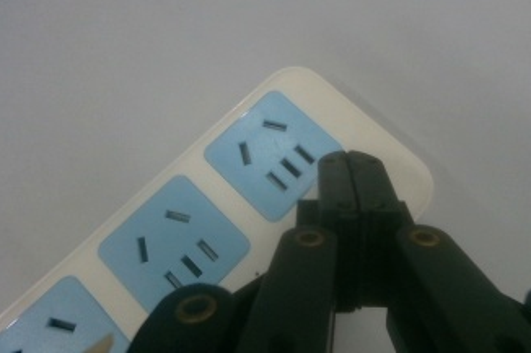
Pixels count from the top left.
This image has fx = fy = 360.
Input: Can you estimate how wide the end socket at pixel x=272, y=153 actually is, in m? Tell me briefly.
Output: Edge to edge, the end socket at pixel x=272, y=153 spans 0.034 m.
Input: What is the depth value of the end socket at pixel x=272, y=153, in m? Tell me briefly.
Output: The end socket at pixel x=272, y=153 lies at roughly 0.117 m from the camera.
